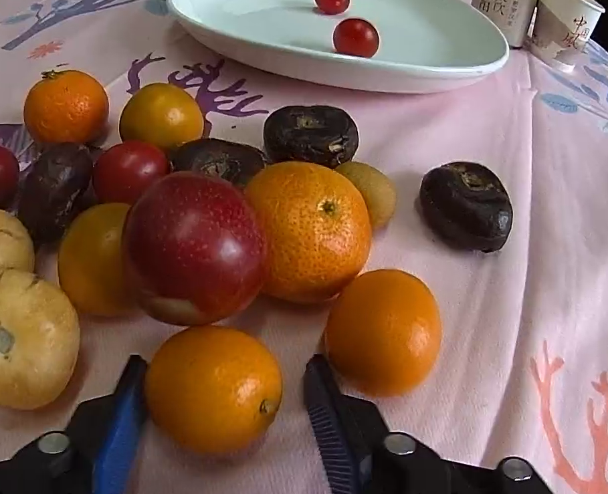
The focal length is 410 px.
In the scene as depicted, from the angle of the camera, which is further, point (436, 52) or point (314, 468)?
point (436, 52)

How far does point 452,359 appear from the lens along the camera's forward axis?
0.442ft

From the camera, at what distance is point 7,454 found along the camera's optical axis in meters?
0.093

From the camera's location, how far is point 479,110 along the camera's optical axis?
24.3cm

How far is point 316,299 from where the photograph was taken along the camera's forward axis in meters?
0.129

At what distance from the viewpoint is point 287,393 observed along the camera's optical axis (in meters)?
0.122

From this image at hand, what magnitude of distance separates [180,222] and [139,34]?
258 millimetres

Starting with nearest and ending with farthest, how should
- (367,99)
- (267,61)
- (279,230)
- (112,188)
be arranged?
1. (279,230)
2. (112,188)
3. (267,61)
4. (367,99)

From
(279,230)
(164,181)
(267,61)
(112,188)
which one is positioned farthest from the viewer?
(267,61)

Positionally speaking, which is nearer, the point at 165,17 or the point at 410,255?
the point at 410,255

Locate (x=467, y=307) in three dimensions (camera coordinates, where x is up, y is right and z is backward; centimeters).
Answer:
(-2.2, 6.3, -14.9)

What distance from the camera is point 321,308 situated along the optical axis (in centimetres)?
14.2

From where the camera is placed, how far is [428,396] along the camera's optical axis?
0.411 feet

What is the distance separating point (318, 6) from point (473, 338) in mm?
290

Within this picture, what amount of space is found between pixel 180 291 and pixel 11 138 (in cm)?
18.5

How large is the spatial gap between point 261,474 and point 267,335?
4.6cm

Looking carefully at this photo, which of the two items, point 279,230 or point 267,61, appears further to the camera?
point 267,61

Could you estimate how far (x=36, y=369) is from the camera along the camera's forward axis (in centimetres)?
9.3

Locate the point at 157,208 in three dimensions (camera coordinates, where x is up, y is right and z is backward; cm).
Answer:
(0.9, -3.4, -9.3)

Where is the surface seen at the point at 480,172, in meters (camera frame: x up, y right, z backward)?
(0.034, 0.082, -0.174)

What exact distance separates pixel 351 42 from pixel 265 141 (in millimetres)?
118

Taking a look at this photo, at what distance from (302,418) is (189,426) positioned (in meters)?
0.038

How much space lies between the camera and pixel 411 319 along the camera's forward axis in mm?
112
